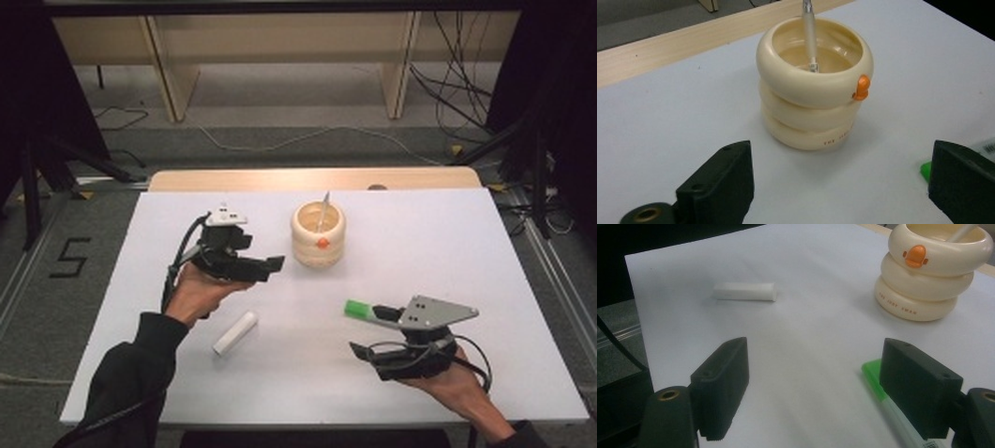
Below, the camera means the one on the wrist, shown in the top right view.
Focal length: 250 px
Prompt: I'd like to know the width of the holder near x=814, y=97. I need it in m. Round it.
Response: 0.10

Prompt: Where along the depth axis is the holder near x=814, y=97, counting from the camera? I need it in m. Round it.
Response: 0.19

